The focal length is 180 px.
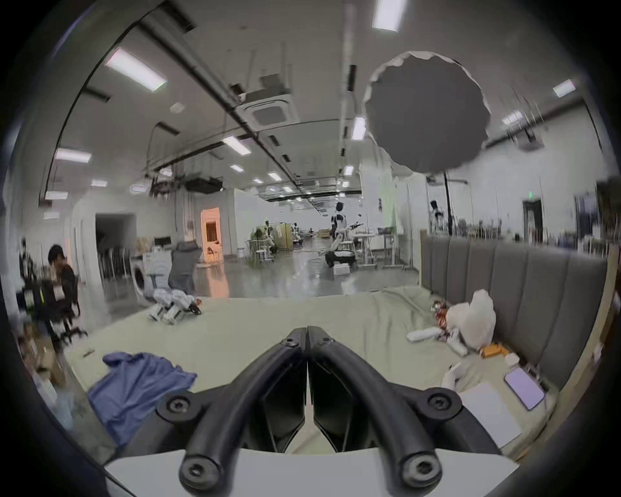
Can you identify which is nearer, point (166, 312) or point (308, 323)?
point (308, 323)

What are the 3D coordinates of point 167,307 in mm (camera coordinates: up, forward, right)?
(-394, 958, -971)

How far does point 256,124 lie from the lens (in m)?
3.20

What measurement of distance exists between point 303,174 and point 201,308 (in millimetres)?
7916

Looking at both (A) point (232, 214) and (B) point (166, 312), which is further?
(A) point (232, 214)

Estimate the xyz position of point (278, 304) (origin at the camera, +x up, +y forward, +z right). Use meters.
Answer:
(-0.352, 1.112, -0.203)

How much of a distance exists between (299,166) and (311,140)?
58.96 inches

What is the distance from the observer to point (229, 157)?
22.688 feet

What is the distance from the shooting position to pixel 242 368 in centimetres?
51.7

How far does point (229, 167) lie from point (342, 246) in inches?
241.31

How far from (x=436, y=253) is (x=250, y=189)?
26.169 ft

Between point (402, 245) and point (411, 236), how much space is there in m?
0.61

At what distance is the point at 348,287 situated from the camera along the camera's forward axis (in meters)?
2.81

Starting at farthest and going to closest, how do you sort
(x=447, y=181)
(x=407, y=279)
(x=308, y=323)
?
1. (x=407, y=279)
2. (x=447, y=181)
3. (x=308, y=323)

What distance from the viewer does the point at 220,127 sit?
5.06 m

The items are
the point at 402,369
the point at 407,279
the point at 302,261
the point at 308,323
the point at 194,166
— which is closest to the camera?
the point at 402,369

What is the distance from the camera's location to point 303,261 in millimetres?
5612

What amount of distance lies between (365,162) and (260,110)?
4.25 m

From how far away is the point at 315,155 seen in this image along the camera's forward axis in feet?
25.35

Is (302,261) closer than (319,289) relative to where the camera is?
No

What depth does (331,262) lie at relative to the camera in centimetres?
428.9

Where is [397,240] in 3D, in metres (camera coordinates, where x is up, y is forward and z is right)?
(0.210, 4.147, 2.114)

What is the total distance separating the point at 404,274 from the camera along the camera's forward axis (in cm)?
306.2
